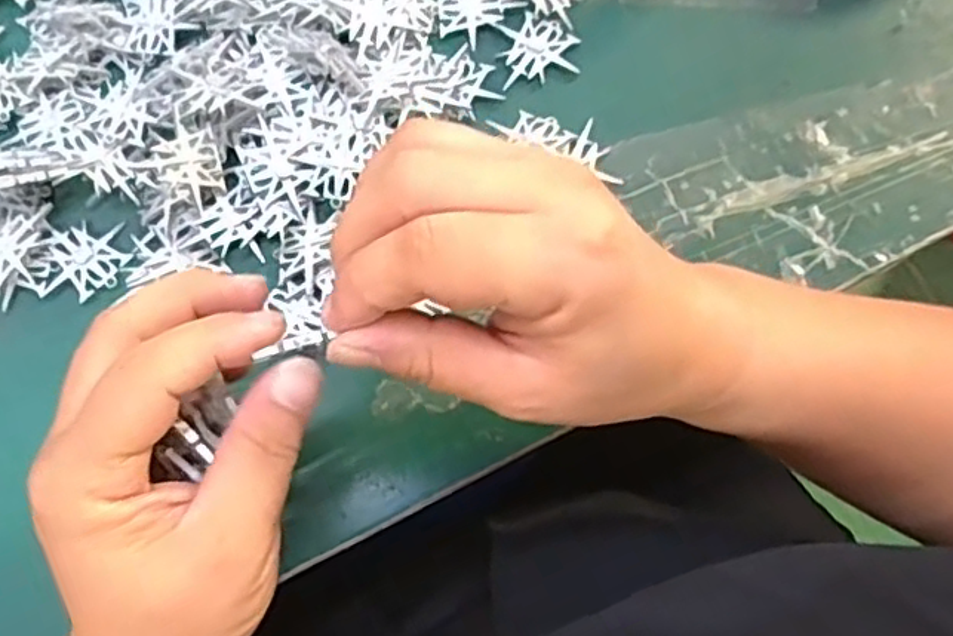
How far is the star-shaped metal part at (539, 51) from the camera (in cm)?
36.2
